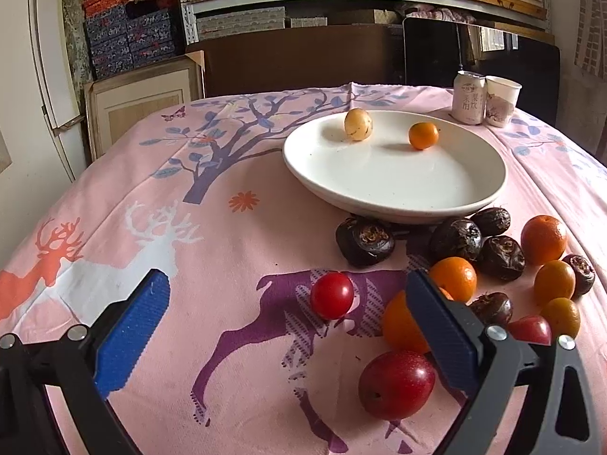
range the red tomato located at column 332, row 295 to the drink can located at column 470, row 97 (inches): 17.5
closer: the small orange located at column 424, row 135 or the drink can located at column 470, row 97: small orange
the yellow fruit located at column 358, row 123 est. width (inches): 1.5
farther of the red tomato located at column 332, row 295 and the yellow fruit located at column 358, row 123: yellow fruit
